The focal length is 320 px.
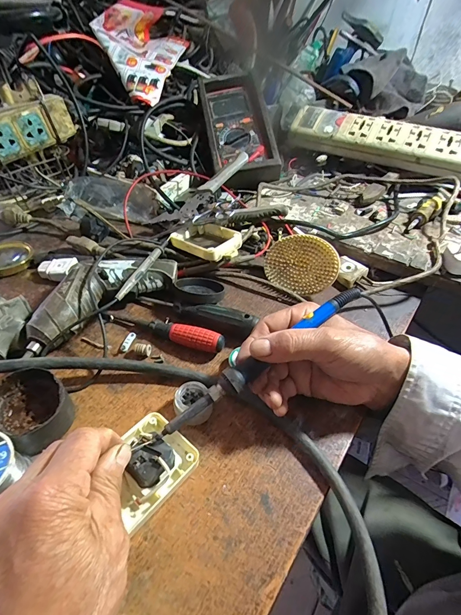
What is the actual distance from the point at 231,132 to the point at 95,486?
0.57 m

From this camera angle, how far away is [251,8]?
0.72 metres

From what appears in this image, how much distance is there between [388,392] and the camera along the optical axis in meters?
0.28

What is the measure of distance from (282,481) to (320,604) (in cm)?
79.0

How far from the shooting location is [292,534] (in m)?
0.23

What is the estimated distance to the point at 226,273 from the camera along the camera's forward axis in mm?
426

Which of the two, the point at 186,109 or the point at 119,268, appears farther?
the point at 186,109

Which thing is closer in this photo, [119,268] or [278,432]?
[278,432]

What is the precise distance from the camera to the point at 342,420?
296 millimetres

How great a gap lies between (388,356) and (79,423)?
271 millimetres

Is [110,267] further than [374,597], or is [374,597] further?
[110,267]

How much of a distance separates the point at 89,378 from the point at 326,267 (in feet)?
0.97

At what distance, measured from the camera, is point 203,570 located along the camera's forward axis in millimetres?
213

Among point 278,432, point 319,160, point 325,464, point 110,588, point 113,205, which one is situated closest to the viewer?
point 110,588

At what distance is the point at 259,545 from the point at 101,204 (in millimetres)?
503

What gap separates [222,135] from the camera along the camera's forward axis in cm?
57.3

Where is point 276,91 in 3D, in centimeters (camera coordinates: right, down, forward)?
(9.3, -43.3, 67.4)

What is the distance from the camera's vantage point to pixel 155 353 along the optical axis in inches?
13.42

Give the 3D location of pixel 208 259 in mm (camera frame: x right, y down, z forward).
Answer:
(-27, -60, 411)

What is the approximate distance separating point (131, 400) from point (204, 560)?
143mm

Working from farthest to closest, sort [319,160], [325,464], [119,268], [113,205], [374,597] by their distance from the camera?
[319,160] > [113,205] > [119,268] > [325,464] > [374,597]

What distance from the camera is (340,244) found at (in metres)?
0.46

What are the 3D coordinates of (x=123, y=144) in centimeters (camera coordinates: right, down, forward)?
(-17.9, -27.0, 55.4)
